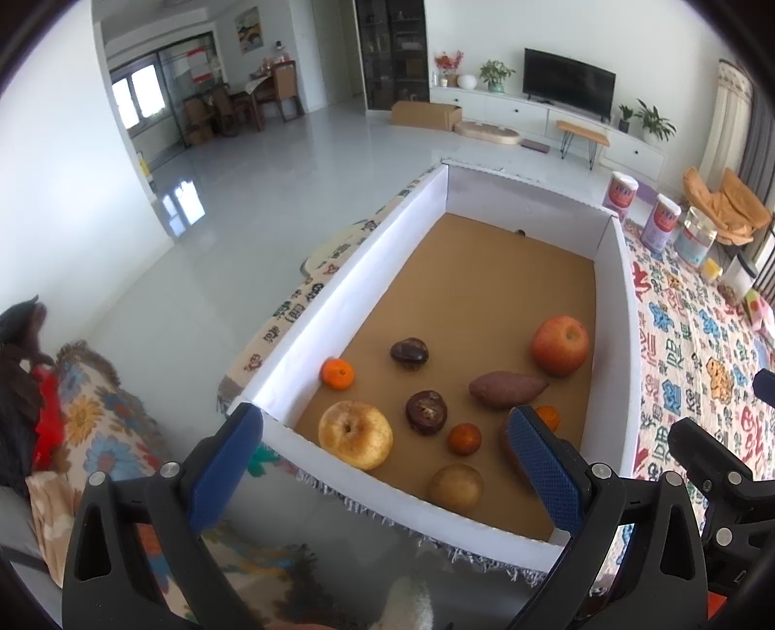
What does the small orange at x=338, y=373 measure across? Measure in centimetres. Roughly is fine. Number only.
4
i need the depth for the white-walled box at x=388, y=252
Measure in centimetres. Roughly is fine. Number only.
37
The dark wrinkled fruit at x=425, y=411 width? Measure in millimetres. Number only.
42
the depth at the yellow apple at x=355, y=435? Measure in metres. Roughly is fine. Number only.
0.24
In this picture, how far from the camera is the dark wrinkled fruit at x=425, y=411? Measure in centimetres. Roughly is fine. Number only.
28
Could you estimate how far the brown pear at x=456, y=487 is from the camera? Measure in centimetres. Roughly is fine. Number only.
22
